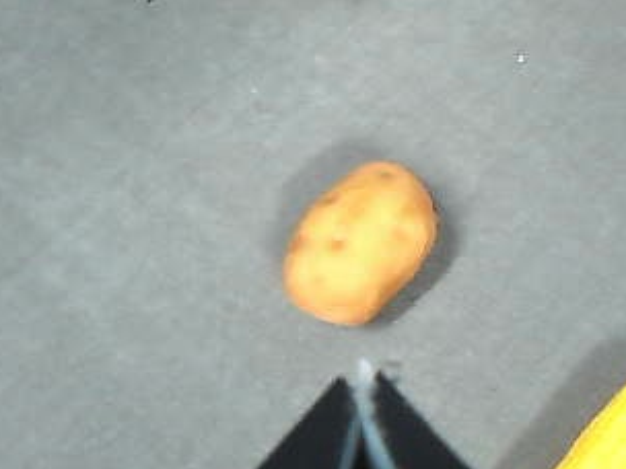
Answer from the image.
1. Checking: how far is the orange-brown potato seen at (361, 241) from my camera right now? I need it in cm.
Roughly 44.6 centimetres from the viewpoint.
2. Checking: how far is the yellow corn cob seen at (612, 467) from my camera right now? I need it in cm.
Roughly 41.5 centimetres from the viewpoint.
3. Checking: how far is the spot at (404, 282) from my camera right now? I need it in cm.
Roughly 46.2 centimetres from the viewpoint.
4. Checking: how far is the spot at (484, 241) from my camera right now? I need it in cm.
Roughly 50.3 centimetres from the viewpoint.
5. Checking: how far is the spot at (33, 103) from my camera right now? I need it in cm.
Roughly 53.4 centimetres from the viewpoint.
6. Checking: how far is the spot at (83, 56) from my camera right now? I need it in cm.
Roughly 54.7 centimetres from the viewpoint.
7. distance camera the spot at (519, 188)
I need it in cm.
Looks like 51.5 centimetres.
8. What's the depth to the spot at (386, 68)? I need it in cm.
About 54.6 centimetres from the camera.
